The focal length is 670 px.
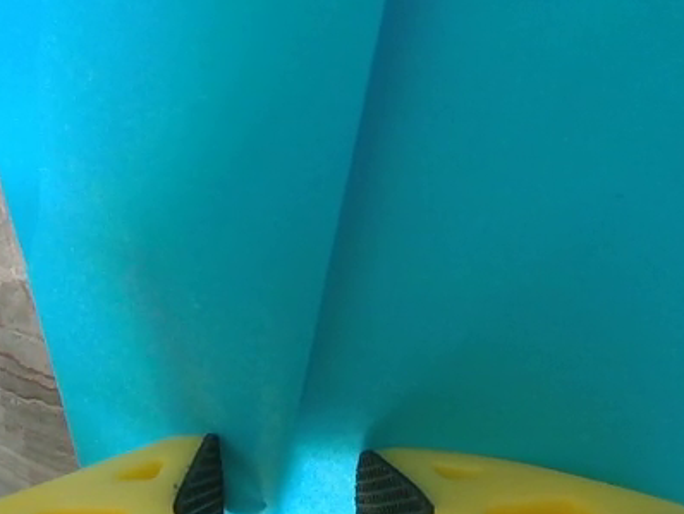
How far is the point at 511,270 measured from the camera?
7.1cm

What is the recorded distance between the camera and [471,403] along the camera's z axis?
80mm

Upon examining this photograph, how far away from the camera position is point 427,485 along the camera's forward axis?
7.6cm

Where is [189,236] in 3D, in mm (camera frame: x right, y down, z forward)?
(-20, -3, 86)

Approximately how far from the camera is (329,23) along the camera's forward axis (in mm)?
67

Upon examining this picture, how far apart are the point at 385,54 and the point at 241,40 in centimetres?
1.6

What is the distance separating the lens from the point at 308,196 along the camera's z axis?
3.02 inches

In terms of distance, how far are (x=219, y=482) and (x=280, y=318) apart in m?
0.029

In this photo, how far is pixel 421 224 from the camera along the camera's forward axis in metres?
0.073

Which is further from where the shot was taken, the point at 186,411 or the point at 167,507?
the point at 186,411

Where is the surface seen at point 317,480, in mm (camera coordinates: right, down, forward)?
(-4, 31, 96)

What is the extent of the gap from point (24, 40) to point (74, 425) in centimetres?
6.6

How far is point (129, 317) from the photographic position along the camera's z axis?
0.097m

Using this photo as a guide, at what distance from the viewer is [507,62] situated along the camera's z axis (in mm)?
62

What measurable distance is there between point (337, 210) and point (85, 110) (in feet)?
0.118

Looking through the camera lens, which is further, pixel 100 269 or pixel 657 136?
pixel 100 269

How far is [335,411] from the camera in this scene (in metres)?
0.089

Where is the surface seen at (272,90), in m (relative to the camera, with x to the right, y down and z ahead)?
(-0.008, -0.018, 0.072)

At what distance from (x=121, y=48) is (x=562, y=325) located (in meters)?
0.059

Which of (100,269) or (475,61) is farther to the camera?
(100,269)

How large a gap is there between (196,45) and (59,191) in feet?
0.110
